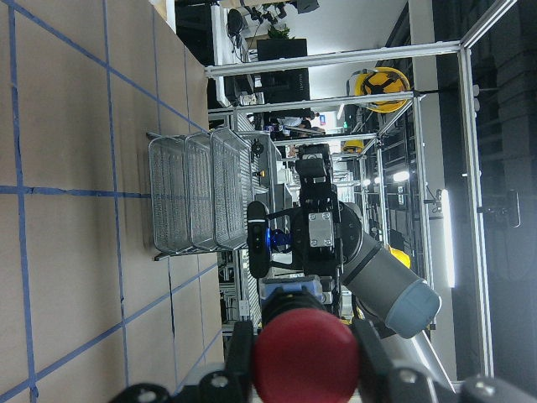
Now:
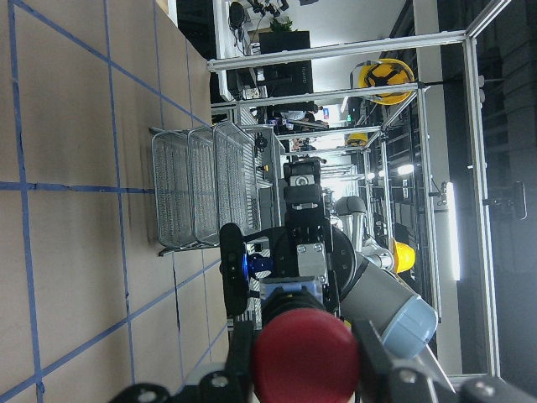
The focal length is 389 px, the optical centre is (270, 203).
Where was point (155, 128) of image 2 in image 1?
[153, 134]
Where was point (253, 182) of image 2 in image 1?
[249, 187]
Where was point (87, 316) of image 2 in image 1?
[82, 321]
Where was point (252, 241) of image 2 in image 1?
moved
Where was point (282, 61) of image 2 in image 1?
[279, 69]
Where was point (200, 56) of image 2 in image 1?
[197, 62]
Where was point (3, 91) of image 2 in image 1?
[3, 95]
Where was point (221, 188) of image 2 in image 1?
[218, 193]
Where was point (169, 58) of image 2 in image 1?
[167, 64]
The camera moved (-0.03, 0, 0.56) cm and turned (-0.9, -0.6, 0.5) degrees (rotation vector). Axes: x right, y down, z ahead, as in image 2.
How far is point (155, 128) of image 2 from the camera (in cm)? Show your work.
Match in image 1: (153, 134)
Lens distortion: small
With the camera's turn undone = (153, 134) rotated by (0.9, 0.6, -0.5) degrees = (156, 129)
Disparity in x = 156 - 155 = 1 px, too small to triangulate
Estimated depth ≈ 89.6 cm
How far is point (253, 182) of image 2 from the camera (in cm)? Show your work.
Match in image 1: (249, 187)
Lens distortion: small
With the camera's turn undone = (249, 187) rotated by (0.9, 0.6, -0.5) degrees = (253, 181)
Disparity in y = 181 - 182 = -1 px, too small to triangulate
Estimated depth ≈ 127.1 cm
